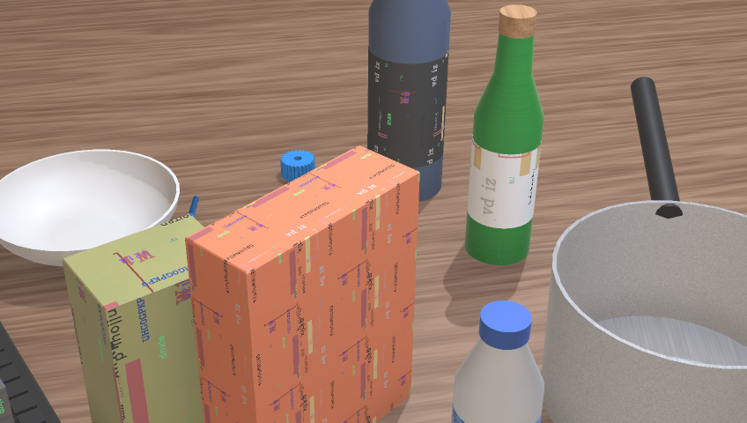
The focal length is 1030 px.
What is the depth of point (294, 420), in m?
0.68
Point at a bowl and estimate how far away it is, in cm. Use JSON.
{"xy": [83, 202], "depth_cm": 100.7}
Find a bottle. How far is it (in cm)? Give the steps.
Pixel: (506, 147)
Opposite edges: (473, 131), (540, 137)
Size in the image = √((540 - 473)² + (137 - 131)²) = 67 px
Real size ≈ 5.7 cm
Depth = focal length × real size / size in the image = 1030 × 5.7 / 67 = 87.6 cm
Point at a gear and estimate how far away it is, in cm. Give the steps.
Pixel: (296, 164)
Opposite edges: (281, 166), (315, 164)
Size in the image = √((315 - 281)² + (166 - 164)²) = 34 px
Real size ≈ 3.4 cm
Depth = focal length × real size / size in the image = 1030 × 3.4 / 34 = 103.0 cm
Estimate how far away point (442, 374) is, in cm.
81.3
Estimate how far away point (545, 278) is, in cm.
92.1
